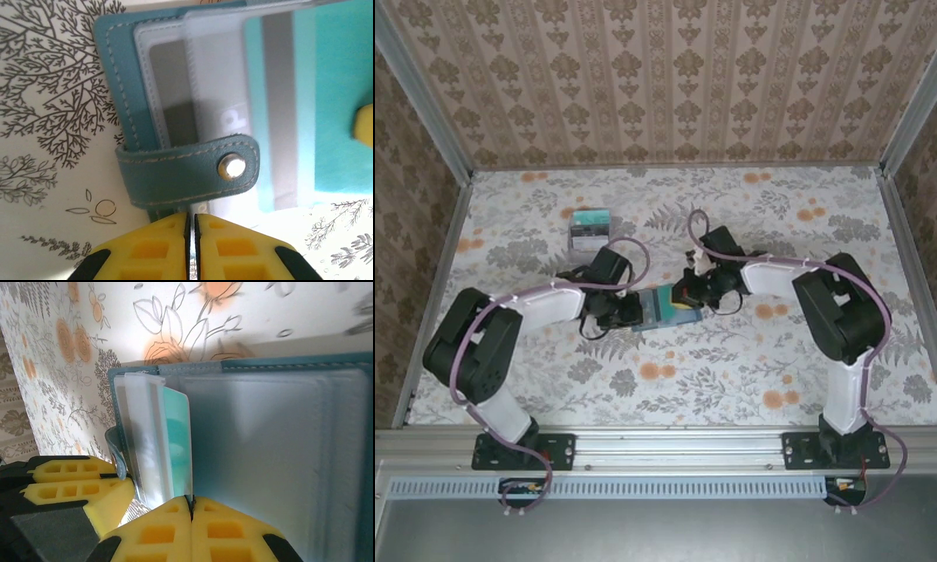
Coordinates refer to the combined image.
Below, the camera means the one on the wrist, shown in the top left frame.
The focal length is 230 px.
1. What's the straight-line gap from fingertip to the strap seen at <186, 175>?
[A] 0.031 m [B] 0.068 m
[A]
